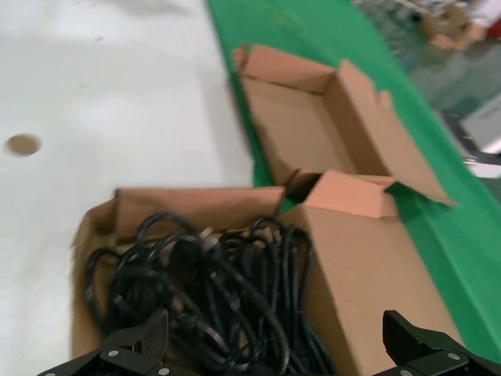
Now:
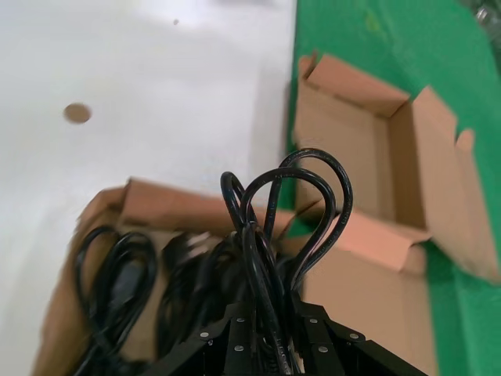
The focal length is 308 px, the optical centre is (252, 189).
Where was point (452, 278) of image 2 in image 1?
[420, 213]
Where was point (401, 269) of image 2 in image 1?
[381, 215]
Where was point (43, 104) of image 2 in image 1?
out of view
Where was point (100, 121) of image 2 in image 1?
[53, 147]
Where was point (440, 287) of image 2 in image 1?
[413, 224]
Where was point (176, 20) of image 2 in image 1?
[100, 37]
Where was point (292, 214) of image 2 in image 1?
[280, 189]
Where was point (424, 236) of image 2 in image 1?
[391, 181]
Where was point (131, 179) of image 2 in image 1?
[117, 190]
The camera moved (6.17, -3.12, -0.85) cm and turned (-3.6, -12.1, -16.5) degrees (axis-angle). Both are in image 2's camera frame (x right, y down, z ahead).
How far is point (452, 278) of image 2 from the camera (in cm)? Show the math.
Same point in image 1: (420, 213)
Lens distortion: small
Corrected for the turn = (420, 213) rotated by (3.6, 12.1, 16.5) degrees = (500, 260)
Disparity in x = 500 - 452 = 48 px
Pixels from centre = 500 - 252 = 248 px
Depth = (focal length * move right - pixels from centre * move ahead) / disparity = (308 * 6.17 - 248 * (-0.85)) / 48 = (1900.36 - (-210.8)) / 48 = 2111.16 / 48 = 44.0 cm
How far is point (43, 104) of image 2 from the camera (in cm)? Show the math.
Same point in image 1: out of view, so can't triangulate
Estimated depth ≈ 33.5 cm
